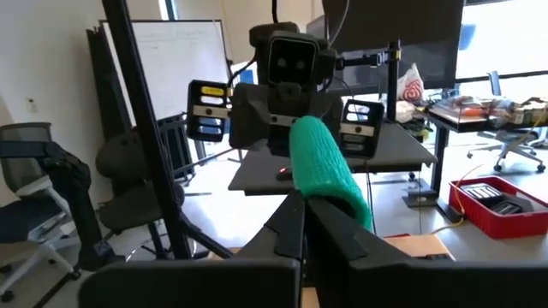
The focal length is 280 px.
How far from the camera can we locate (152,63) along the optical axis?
2603mm

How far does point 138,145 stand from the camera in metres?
1.837

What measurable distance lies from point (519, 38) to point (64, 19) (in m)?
4.540

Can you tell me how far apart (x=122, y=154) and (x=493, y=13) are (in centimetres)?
372.7

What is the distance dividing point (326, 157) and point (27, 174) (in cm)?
255.4

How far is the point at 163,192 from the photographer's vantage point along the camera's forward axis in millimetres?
675

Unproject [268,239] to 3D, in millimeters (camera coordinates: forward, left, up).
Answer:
(67, 3, -20)

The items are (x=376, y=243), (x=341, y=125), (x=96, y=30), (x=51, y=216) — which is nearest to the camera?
(x=376, y=243)

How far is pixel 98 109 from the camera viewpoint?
283.7 cm

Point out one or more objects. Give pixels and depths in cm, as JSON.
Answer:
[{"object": "teal tube", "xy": [330, 174], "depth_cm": 10.3}]

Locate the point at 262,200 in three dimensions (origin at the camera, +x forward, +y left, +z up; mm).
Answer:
(2756, 167, -453)

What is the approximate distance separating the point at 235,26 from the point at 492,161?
3205mm

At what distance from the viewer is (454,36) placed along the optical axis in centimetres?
289.8

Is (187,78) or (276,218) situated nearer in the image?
(276,218)

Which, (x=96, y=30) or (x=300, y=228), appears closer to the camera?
(x=300, y=228)

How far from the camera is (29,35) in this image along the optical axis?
7.468 ft

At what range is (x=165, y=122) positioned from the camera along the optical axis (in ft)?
9.163

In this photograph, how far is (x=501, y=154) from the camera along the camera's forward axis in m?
2.825
